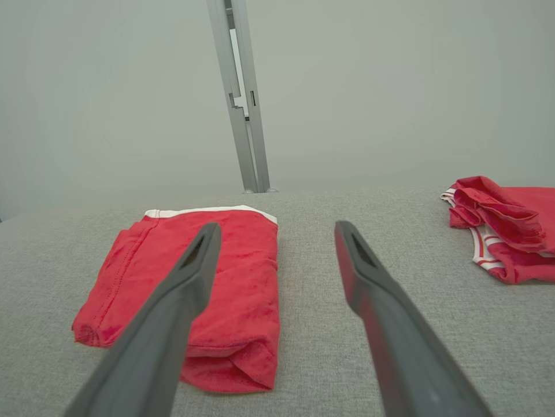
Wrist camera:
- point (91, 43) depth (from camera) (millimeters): 674
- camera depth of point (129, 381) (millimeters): 56
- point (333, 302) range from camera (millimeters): 256
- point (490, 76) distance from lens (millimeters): 615
